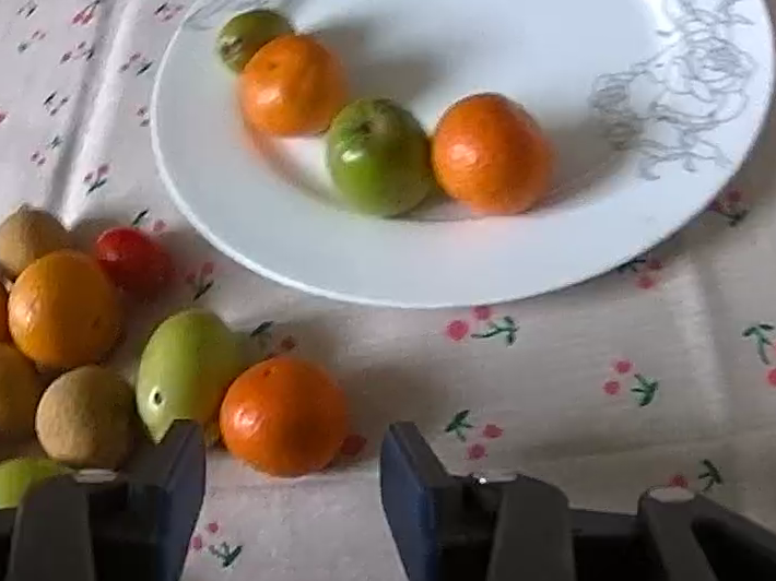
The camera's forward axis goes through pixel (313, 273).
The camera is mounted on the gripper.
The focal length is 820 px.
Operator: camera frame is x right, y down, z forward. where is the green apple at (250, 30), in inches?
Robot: (-0.5, -2.8, 10.2)
